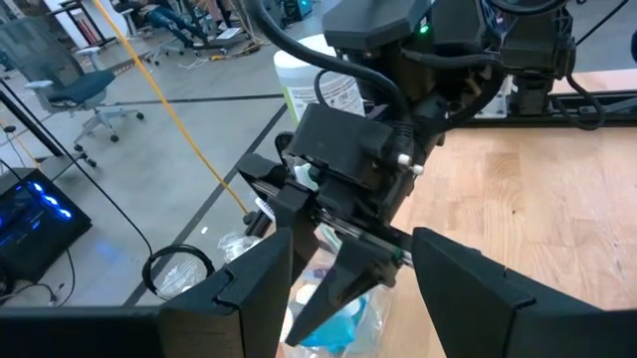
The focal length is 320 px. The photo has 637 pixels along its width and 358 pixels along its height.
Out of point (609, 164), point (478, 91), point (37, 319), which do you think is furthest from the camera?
point (609, 164)

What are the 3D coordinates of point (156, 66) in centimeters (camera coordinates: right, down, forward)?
(-231.5, -163.7, 450.8)

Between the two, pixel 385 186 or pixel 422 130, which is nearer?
pixel 385 186

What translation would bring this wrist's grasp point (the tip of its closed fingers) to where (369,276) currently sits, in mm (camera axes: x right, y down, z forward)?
(21, 42, 97)

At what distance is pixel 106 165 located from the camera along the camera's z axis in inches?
104.55

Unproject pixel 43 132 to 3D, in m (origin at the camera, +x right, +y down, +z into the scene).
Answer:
(-2.273, -0.405, 2.609)

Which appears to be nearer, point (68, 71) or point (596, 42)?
point (596, 42)

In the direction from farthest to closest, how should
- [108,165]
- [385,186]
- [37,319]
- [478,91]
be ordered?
[108,165]
[478,91]
[385,186]
[37,319]

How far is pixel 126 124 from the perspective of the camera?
322.0cm

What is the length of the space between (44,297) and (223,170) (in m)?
1.163

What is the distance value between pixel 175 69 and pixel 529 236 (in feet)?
15.203

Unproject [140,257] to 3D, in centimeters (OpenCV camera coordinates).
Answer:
(-97.5, 40.5, 173.1)

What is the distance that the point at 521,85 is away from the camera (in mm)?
498

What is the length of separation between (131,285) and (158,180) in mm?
893

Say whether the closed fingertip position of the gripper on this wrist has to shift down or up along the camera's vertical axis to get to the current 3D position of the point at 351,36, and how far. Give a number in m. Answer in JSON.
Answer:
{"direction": "up", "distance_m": 0.100}

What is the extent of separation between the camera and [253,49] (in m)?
4.000

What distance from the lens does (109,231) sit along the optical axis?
1.979 m

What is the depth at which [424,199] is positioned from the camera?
0.460 m

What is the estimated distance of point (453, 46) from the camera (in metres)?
0.227

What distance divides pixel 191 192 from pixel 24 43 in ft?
6.718

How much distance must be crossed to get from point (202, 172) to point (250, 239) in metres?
2.097

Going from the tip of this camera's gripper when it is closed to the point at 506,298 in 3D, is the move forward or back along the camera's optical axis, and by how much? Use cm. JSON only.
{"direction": "back", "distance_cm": 4.8}

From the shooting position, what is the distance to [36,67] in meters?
2.659

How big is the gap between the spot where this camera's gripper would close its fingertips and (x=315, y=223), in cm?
12.6

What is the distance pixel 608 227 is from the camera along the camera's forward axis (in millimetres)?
360

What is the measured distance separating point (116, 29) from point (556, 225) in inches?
43.41

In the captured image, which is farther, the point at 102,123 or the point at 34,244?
the point at 102,123
